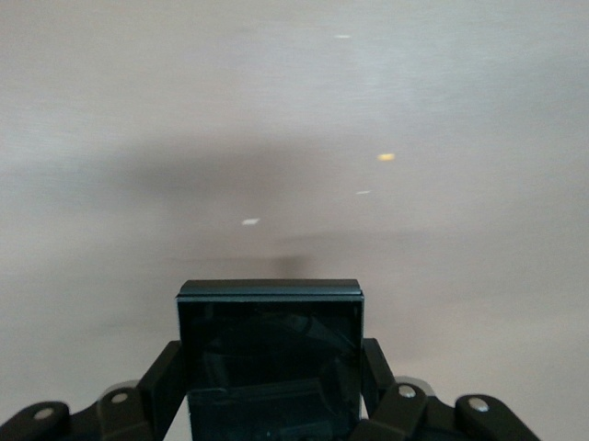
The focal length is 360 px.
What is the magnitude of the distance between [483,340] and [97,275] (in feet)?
0.771

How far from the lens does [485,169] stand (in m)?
0.192

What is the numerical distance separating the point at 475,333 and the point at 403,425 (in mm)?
153

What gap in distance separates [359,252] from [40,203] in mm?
177

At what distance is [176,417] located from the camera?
22.9 centimetres

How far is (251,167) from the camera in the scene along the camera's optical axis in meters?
0.189

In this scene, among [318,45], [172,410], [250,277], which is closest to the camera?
[172,410]

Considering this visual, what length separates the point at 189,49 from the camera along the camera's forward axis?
17.3cm

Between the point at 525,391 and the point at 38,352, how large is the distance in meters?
0.309

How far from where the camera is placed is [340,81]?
17.9 cm

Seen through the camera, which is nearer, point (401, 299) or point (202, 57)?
point (202, 57)

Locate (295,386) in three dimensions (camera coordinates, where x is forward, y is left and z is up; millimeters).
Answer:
(139, 0, -64)

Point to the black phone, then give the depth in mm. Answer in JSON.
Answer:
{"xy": [269, 353], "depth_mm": 136}

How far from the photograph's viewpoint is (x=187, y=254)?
201 millimetres

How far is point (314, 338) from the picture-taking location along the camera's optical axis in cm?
13.5

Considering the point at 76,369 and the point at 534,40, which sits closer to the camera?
the point at 534,40

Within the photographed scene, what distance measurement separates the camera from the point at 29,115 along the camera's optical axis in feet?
0.589

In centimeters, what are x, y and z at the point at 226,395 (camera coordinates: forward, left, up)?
(13.9, 2.7, -6.8)
